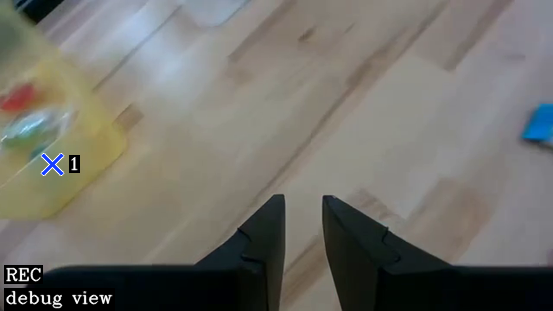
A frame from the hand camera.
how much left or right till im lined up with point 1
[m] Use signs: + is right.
-0.183
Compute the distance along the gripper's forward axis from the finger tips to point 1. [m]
0.100
